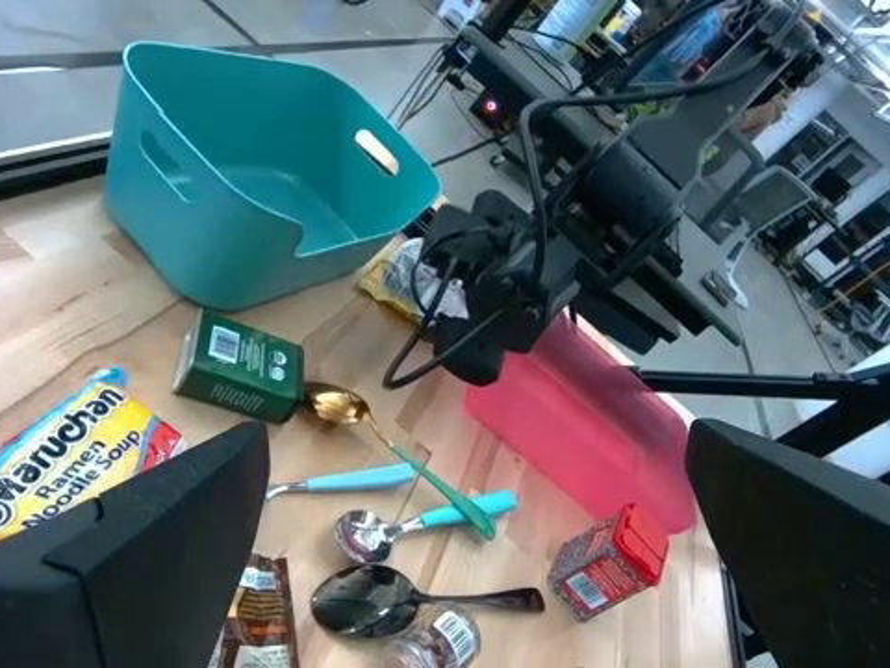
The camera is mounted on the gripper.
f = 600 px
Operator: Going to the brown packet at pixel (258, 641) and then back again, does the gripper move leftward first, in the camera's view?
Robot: Yes
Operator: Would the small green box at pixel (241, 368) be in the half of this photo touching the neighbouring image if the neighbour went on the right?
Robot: No
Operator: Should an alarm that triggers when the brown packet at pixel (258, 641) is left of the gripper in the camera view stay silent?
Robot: No
